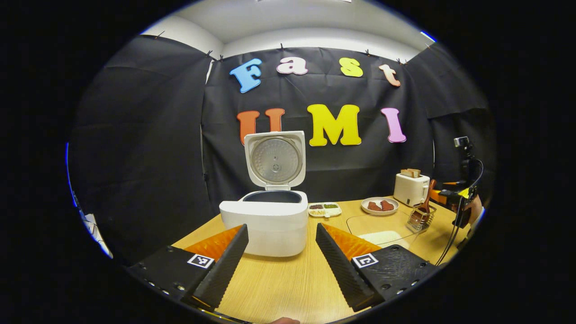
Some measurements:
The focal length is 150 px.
At what distance from the camera does the rice cooker at (265, 220) appear? Report lengths in centimetres. Round it. 30
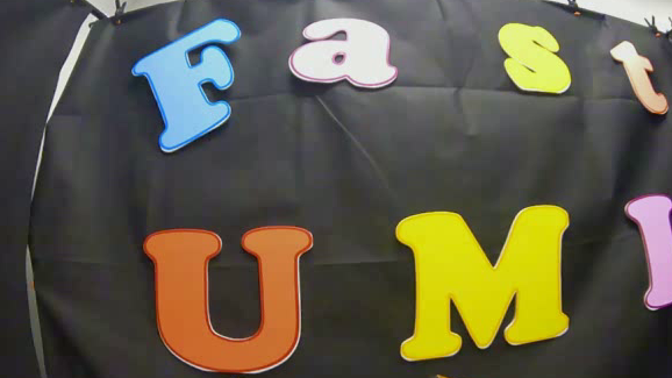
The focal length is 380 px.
At what distance from the camera does pixel (217, 322) appear? Report lengths in centimetres. Round it. 61
